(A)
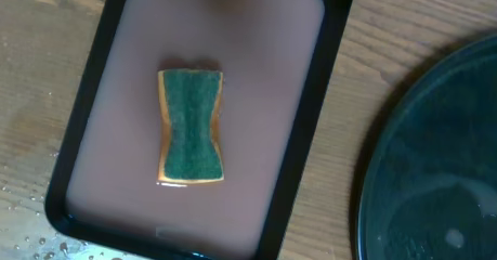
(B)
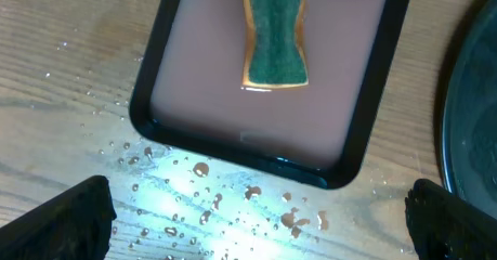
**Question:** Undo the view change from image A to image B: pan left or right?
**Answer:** Right.

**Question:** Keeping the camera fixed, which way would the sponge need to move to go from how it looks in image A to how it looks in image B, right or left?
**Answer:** Right.

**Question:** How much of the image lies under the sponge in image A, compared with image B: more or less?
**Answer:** Less.

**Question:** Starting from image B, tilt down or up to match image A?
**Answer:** Up.

